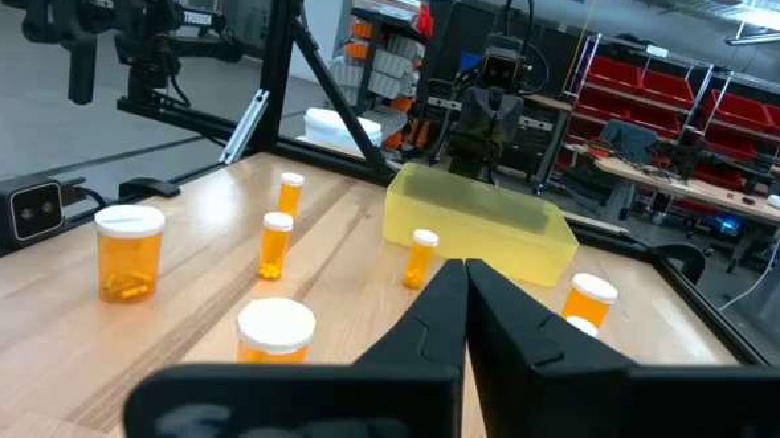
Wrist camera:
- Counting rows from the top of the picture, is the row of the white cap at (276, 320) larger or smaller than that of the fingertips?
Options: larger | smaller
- larger
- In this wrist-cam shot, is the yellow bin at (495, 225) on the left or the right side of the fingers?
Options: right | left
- right
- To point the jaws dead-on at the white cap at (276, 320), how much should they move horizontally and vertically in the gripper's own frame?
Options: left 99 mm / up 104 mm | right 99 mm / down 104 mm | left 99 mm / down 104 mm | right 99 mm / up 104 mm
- left 99 mm / down 104 mm
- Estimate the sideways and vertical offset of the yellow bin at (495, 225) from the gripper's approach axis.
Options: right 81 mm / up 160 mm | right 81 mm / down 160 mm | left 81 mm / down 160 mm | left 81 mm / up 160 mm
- right 81 mm / down 160 mm
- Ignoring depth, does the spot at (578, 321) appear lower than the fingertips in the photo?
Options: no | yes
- yes
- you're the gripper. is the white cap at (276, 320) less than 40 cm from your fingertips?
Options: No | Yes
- Yes
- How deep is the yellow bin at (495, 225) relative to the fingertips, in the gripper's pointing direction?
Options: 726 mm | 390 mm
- 390 mm
